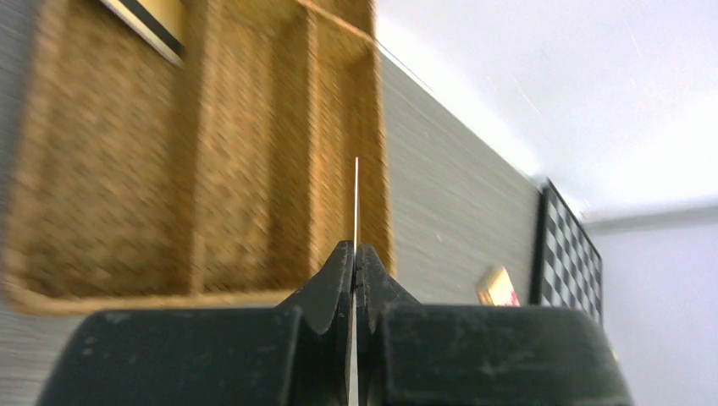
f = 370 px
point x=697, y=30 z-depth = 42.3 centimetres.
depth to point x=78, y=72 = 24.4 centimetres.
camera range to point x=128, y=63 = 26.6 centimetres.
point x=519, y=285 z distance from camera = 62.2 centimetres.
